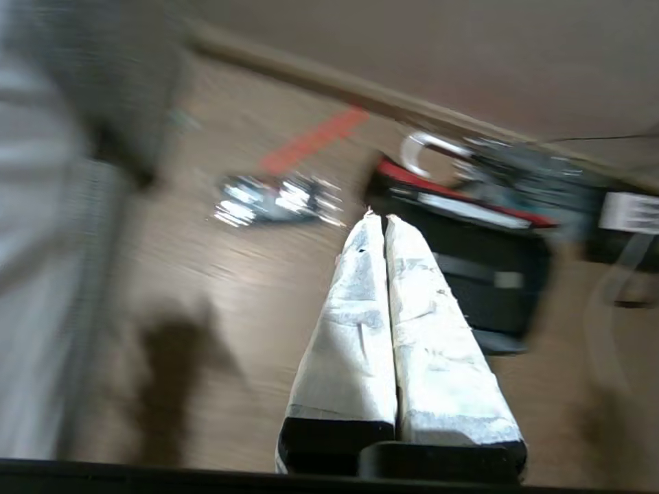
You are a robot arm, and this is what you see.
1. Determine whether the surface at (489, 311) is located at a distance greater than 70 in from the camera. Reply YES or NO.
NO
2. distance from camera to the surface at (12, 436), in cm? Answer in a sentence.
Looking through the camera, the surface at (12, 436) is about 32.8 cm away.
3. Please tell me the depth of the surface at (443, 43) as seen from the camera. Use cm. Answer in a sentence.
From the lens, the surface at (443, 43) is about 61.0 cm away.
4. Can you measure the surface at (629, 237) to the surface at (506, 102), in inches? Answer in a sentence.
Measured point to point, the surface at (629, 237) and the surface at (506, 102) are 17.9 in apart.
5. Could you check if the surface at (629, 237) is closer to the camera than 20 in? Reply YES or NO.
NO
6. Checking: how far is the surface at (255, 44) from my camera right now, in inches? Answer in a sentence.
The surface at (255, 44) sits 27.5 in from the camera.
